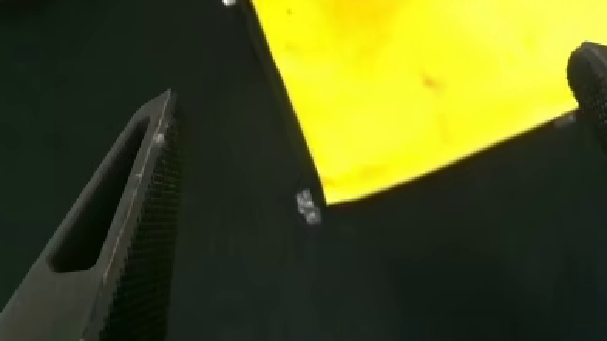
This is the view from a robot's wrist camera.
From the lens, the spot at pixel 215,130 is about 38.3 cm away.
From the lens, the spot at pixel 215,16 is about 39.7 cm away.
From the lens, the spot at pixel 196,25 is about 39.6 cm away.
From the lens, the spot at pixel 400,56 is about 38.6 cm away.
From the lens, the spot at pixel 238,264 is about 36.8 cm away.
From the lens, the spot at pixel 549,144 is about 38.4 cm away.
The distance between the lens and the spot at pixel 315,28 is 39.0 cm.
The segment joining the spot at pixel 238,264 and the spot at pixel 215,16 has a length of 19.7 cm.
